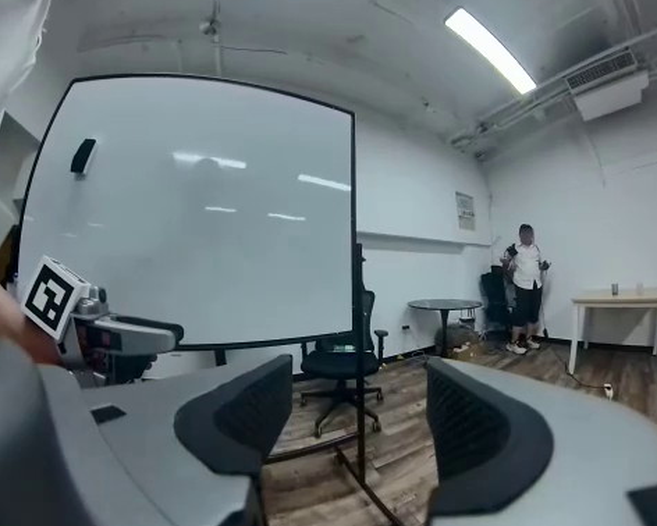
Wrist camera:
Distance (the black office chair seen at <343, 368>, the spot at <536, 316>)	2.8 metres
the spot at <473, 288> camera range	2.8 metres
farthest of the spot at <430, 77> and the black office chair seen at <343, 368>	The spot at <430, 77>
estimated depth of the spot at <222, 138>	0.6 metres
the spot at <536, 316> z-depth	2.0 metres
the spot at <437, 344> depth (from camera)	2.5 metres
